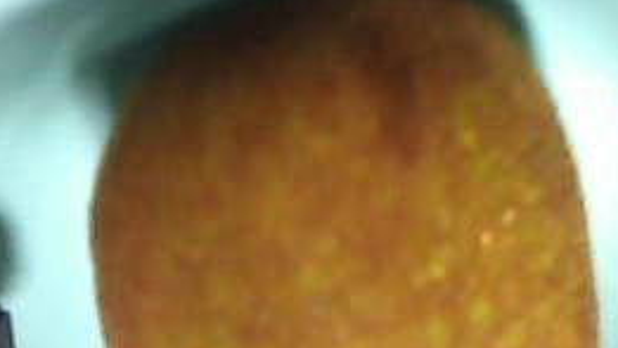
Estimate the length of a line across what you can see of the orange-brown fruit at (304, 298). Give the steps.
Physical span ≈ 5.2 cm
Edge pixels: (103, 329), (590, 256)
Apparent span = √((590 - 103)² + (329 - 256)²) = 492 px
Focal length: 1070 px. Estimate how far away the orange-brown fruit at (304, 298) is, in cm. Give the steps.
Depth = focal length · physical span / apparent span = 1070 · 5.2 / 492 = 11.3 cm
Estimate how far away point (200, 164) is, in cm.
10.6
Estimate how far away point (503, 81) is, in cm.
11.2
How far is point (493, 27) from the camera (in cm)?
11.7
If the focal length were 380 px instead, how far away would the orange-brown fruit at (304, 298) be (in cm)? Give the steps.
Depth = focal length · physical span / apparent span = 380 · 5.2 / 492 = 4.0 cm
